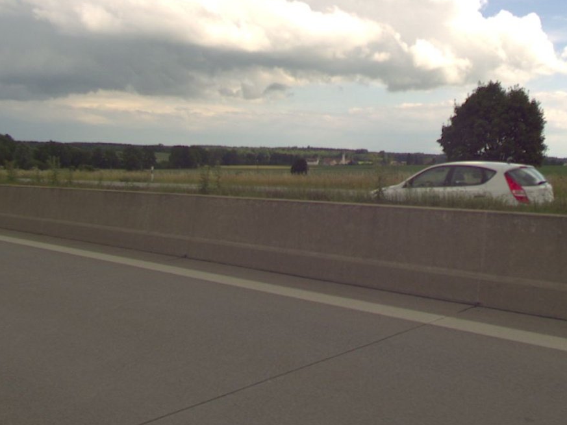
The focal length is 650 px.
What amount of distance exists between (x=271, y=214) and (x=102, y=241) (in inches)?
167

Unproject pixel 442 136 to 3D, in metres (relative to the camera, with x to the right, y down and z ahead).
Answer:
(10.27, -4.74, 40.72)

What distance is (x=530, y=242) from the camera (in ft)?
19.6

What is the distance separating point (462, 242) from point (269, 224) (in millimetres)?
2968

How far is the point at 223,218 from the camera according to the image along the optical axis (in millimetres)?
9378

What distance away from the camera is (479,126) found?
38.4m

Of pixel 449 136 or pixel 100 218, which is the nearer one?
pixel 100 218

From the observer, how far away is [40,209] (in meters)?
13.7

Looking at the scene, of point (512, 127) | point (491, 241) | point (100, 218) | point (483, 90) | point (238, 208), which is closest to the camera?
point (491, 241)

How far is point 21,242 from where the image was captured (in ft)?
41.1

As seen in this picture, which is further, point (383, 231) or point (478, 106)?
point (478, 106)

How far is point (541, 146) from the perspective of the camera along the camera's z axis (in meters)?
39.5

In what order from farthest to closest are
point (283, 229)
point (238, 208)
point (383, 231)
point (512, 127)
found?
point (512, 127), point (238, 208), point (283, 229), point (383, 231)

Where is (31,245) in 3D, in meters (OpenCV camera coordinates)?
(-4.40, 0.53, 12.12)

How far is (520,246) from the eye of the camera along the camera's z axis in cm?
601

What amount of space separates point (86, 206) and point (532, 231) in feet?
28.4

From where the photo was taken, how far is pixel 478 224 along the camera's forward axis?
6.38m

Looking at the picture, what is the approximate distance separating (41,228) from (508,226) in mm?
10042

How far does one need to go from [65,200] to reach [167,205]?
11.3 ft

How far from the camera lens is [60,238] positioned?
41.9ft

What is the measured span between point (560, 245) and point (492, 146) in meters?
34.4

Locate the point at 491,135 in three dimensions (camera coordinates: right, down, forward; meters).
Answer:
(12.77, -4.51, 38.24)

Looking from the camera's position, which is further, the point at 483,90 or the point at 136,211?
the point at 483,90
